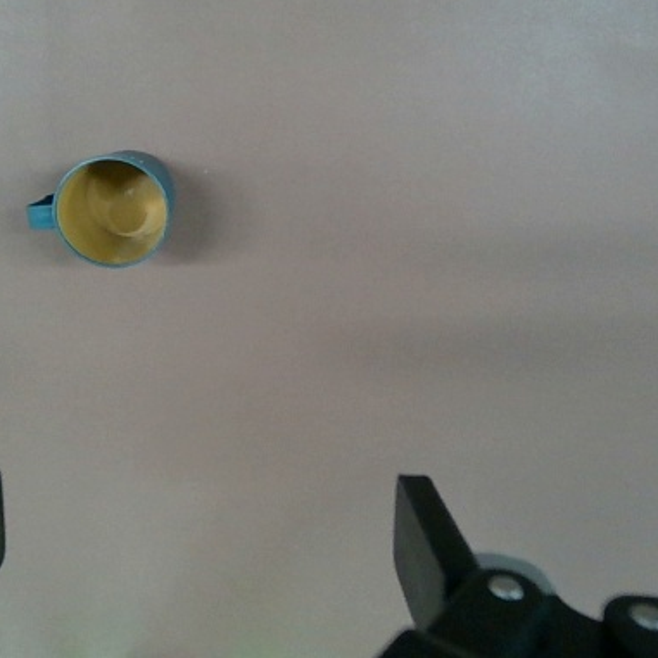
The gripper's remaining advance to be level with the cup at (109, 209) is 41.4 cm.
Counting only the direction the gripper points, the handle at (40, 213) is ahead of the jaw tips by 33.4 cm.
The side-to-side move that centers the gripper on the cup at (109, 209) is 10.4 cm to the left.
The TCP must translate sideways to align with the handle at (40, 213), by 13.9 cm to the left.
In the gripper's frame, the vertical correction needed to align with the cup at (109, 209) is 4.3 cm up.
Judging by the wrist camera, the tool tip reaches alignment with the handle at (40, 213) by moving up.
